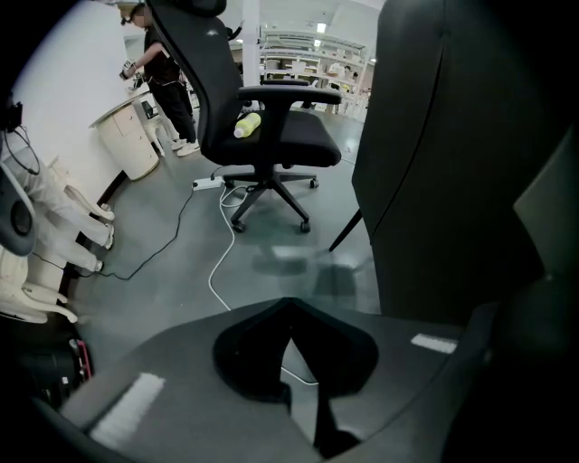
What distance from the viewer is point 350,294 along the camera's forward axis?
24.17 inches

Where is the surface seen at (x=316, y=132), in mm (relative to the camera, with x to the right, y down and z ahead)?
(109, -409, 487)

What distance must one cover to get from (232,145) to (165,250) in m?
0.714

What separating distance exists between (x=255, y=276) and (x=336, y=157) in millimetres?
604

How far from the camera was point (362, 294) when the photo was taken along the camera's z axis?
24.27 inches

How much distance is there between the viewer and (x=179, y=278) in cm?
56.7

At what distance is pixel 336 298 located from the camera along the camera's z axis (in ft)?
1.962

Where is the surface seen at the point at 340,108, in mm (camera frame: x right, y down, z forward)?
(1236, -2979, 2542)

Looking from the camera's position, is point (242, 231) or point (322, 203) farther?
point (322, 203)

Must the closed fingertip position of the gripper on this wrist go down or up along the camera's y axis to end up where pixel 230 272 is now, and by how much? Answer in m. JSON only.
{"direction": "down", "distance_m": 0.149}

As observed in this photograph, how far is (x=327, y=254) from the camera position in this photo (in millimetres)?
713

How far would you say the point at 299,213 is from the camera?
0.725 m

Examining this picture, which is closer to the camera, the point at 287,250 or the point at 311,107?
the point at 287,250

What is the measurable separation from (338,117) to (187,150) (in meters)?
3.043

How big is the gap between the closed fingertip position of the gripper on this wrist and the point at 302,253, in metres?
0.600

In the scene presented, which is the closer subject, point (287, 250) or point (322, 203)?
point (287, 250)

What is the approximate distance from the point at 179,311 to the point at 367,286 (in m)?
0.958

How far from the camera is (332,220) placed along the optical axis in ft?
2.759

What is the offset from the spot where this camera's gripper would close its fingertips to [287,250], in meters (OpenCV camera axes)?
(-0.021, 0.046, 0.596)

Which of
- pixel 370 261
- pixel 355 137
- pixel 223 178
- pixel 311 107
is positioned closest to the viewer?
pixel 370 261

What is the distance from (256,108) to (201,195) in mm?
2250

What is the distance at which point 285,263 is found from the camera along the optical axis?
0.666 metres

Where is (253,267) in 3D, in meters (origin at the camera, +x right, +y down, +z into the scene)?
(-0.176, 0.177, 0.642)

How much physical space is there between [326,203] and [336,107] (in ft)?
10.965

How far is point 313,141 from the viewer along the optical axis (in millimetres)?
409

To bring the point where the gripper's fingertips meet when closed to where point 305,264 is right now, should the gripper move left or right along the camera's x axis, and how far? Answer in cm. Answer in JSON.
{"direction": "right", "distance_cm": 7.0}

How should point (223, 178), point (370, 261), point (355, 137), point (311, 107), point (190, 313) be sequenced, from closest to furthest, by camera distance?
point (190, 313), point (370, 261), point (223, 178), point (355, 137), point (311, 107)
